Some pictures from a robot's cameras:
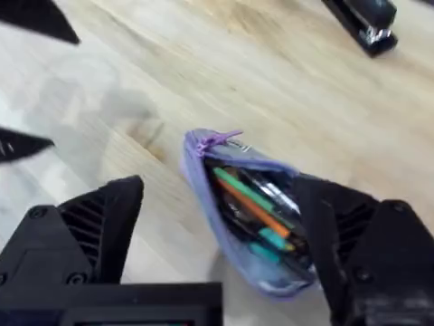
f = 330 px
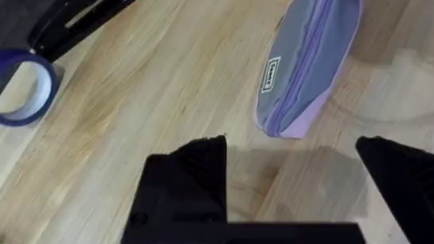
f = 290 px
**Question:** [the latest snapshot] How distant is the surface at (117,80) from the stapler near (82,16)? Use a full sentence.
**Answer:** From the stapler near (82,16) to the surface at (117,80) it is 105 millimetres.

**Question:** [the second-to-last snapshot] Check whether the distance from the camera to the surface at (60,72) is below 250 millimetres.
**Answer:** No.

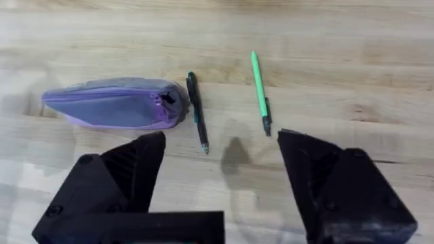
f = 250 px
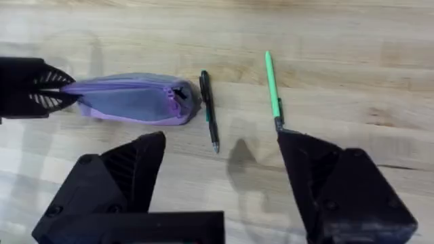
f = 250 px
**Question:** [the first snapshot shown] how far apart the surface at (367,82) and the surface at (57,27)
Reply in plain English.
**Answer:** Straight-line distance, the surface at (367,82) to the surface at (57,27): 374 millimetres.

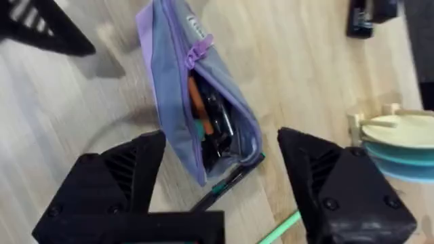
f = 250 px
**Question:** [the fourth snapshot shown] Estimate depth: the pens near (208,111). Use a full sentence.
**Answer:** The pens near (208,111) are at a depth of 424 millimetres.

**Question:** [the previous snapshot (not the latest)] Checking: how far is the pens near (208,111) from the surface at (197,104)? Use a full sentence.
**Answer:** The pens near (208,111) and the surface at (197,104) are 28 millimetres apart.

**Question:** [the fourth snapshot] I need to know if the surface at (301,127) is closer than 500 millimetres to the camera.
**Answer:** Yes.

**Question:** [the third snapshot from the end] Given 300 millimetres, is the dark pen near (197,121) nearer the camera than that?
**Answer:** No.

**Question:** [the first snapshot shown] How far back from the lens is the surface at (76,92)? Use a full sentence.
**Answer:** The surface at (76,92) has a depth from the camera of 525 millimetres.

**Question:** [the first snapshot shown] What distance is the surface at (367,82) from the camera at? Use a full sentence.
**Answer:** The surface at (367,82) lies at roughly 439 millimetres from the camera.

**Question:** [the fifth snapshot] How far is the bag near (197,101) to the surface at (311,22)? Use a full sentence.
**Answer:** A string stretched from the bag near (197,101) to the surface at (311,22) would measure 216 millimetres.

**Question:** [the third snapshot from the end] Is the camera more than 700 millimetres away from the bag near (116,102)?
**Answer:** No.

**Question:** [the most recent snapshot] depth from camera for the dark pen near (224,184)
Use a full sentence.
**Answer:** The camera sees the dark pen near (224,184) at a depth of 352 millimetres.

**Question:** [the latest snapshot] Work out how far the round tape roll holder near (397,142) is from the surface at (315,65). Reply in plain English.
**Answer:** Straight-line distance, the round tape roll holder near (397,142) to the surface at (315,65): 150 millimetres.

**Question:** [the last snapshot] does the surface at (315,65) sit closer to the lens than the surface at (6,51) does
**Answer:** No.

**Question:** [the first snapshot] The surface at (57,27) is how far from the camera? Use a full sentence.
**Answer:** From where the picture was taken, the surface at (57,27) is about 300 millimetres away.

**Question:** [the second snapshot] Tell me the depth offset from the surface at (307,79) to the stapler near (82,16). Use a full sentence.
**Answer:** Seen from the camera, the stapler near (82,16) lies further off than the surface at (307,79) by about 142 millimetres.

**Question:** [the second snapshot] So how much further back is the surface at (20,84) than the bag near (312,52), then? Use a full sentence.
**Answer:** From the viewpoint, the surface at (20,84) is farther than the bag near (312,52) by approximately 164 millimetres.

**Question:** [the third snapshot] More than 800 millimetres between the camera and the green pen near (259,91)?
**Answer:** No.

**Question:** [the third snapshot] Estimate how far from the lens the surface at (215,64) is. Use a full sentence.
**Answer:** Along the camera's viewing axis, the surface at (215,64) is 436 millimetres out.

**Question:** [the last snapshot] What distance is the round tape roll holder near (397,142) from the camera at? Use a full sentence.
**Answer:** The round tape roll holder near (397,142) has a depth from the camera of 313 millimetres.

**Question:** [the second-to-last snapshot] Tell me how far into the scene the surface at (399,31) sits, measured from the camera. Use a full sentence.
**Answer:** Looking through the camera, the surface at (399,31) is about 383 millimetres away.

